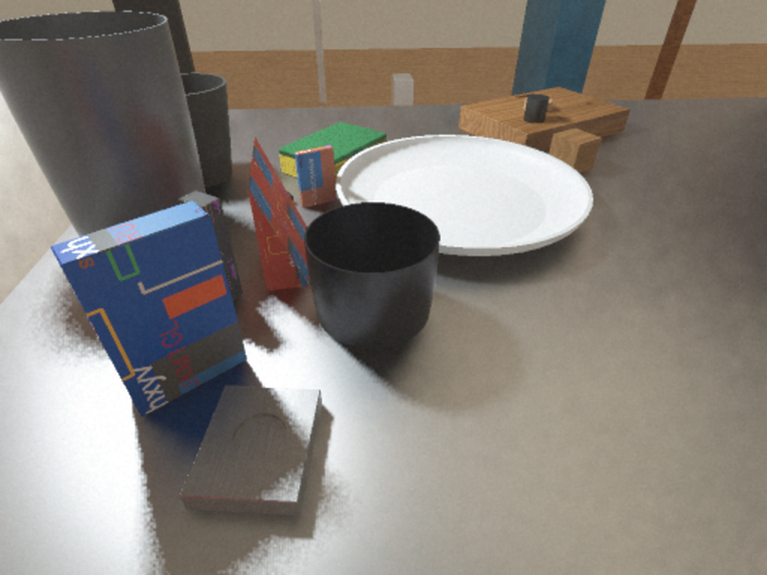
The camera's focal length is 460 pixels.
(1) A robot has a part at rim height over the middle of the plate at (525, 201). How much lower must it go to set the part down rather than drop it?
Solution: approx. 2.3cm
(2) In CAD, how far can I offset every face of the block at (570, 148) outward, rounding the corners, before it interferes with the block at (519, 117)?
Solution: approx. 2.8cm
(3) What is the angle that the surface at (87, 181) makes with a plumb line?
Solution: approx. 3°
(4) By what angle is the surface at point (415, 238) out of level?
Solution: approx. 89°
